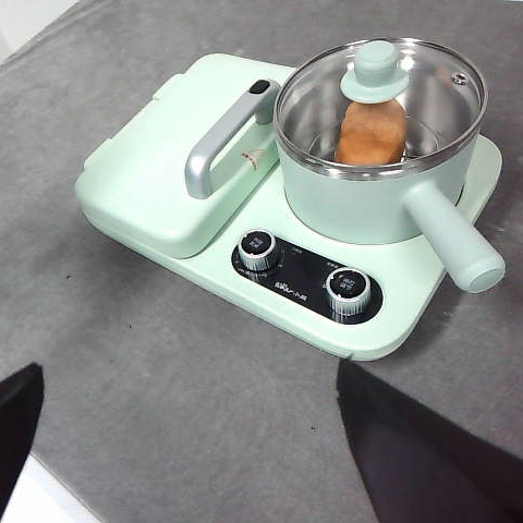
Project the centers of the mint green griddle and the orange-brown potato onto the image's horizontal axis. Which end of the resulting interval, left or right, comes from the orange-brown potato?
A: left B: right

B

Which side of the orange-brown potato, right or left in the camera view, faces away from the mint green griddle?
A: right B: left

A

